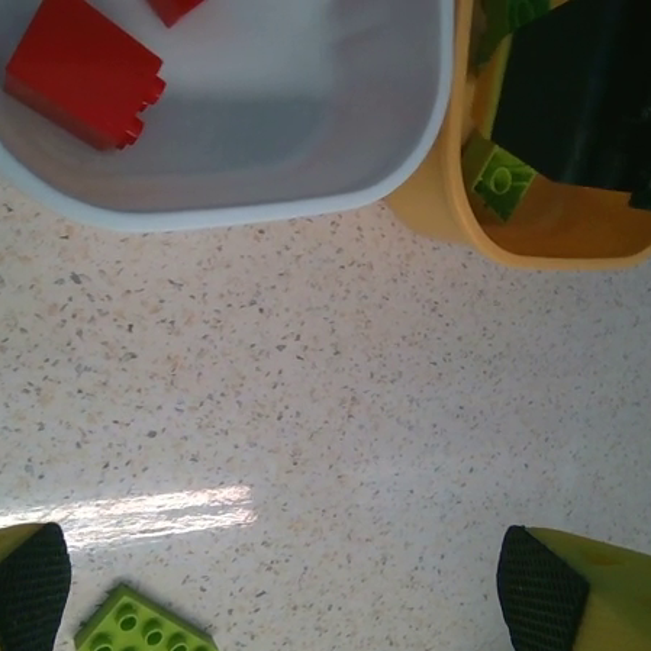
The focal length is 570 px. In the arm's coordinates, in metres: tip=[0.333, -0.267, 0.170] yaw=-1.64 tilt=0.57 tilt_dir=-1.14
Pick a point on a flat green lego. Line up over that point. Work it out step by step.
Flat green lego: at (145, 643)
Going straight down, the gripper lands at: (95, 359)
Offset right in the image ≈ 0.011 m
Offset up in the image ≈ -0.132 m
Image right, in the arm's axes = (cos(yaw), sin(yaw)) = (cos(-1.64), sin(-1.64)) = (-0.069, -0.998)
Image up, in the arm's axes = (-sin(yaw), cos(yaw)) = (0.998, -0.069)
Move = offset right × image right + offset up × image up = 0.011 × (-0.069, -0.998) + (-0.132) × (0.998, -0.069) = (-0.132, -0.002) m
Target = tip + move = (0.333, -0.267) + (-0.132, -0.002) = (0.201, -0.269) m
Distance to move = √((-0.132)² + (-0.002)²) = 0.132 m
Lined up before moving (within 0.02 m)? 0.132 ≥ 0.02, so no
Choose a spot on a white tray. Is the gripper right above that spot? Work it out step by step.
White tray: at (247, 203)
Going straight down, the gripper lands at: (95, 359)
Offset right in the image ≈ 0.039 m
Offset up in the image ≈ 0.061 m
Image right, in the arm's axes = (cos(yaw), sin(yaw)) = (cos(-1.64), sin(-1.64)) = (-0.069, -0.998)
Image up, in the arm's axes = (-sin(yaw), cos(yaw)) = (0.998, -0.069)
Move = offset right × image right + offset up × image up = 0.039 × (-0.069, -0.998) + 0.061 × (0.998, -0.069) = (0.058, -0.043) m
Target = tip + move = (0.333, -0.267) + (0.058, -0.043) = (0.391, -0.310) m
Distance to move = √(0.058² + (-0.043)²) = 0.072 m
Lined up (within 0.02 m)? 0.072 ≥ 0.02, so no
